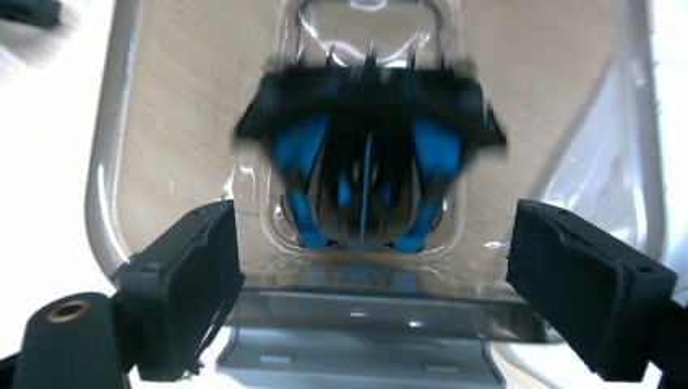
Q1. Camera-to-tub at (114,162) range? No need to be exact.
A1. 24 cm

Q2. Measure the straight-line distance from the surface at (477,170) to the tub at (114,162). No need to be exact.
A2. 25 cm

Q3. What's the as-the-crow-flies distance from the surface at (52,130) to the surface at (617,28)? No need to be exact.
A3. 40 cm

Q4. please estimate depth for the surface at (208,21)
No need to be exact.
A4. 26 cm

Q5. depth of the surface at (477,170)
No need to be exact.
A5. 23 cm

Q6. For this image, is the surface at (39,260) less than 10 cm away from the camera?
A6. no

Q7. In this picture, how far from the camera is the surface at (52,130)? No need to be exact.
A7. 25 cm

